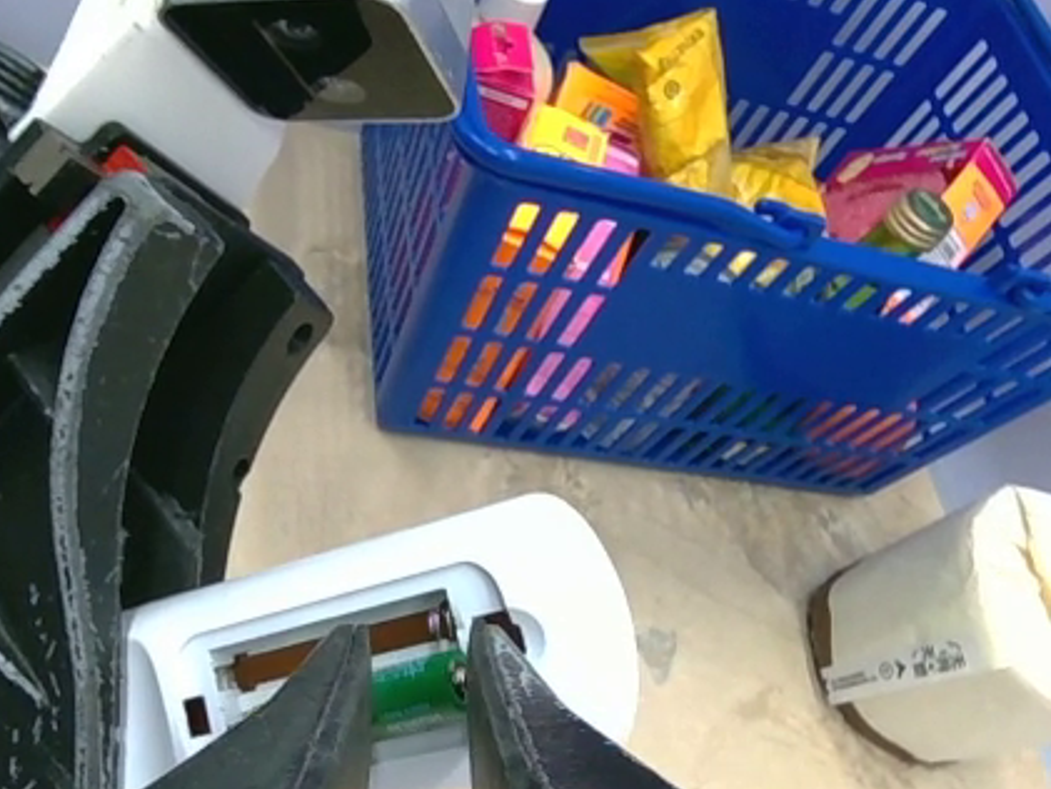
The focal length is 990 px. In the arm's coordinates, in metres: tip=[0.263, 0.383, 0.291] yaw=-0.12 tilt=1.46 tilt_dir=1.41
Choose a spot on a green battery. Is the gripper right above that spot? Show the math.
Green battery: at (413, 687)
Spot straight below the gripper: (396, 671)
Offset right in the image ~ 0.003 m
Offset up in the image ~ -0.002 m
Image right, in the arm's axes = (cos(yaw), sin(yaw)) = (cos(-0.12), sin(-0.12)) = (0.993, -0.120)
Image up, in the arm's axes = (-sin(yaw), cos(yaw)) = (0.120, 0.993)
Move = offset right * image right + offset up * image up = 0.003 * (0.993, -0.120) + (-0.002) * (0.120, 0.993) = (0.003, -0.002) m
New position = tip + move = (0.263, 0.383) + (0.003, -0.002) = (0.266, 0.381) m
Distance to move = sqrt(0.003**2 + (-0.002)**2) = 0.004 m
Lined up (within 0.02 m)? 0.004 < 0.02, so yes
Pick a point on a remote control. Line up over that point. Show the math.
Remote control: at (567, 590)
Spot straight below the gripper: (396, 671)
Offset right in the image ~ 0.023 m
Offset up in the image ~ 0.011 m
Image right, in the arm's axes = (cos(yaw), sin(yaw)) = (cos(-0.12), sin(-0.12)) = (0.993, -0.120)
Image up, in the arm's axes = (-sin(yaw), cos(yaw)) = (0.120, 0.993)
Move = offset right * image right + offset up * image up = 0.023 * (0.993, -0.120) + 0.011 * (0.120, 0.993) = (0.024, 0.008) m
New position = tip + move = (0.263, 0.383) + (0.024, 0.008) = (0.287, 0.391) m
Distance to move = sqrt(0.024**2 + 0.008**2) = 0.025 m
Lined up before moving (within 0.02 m)? 0.025 >= 0.02, so no
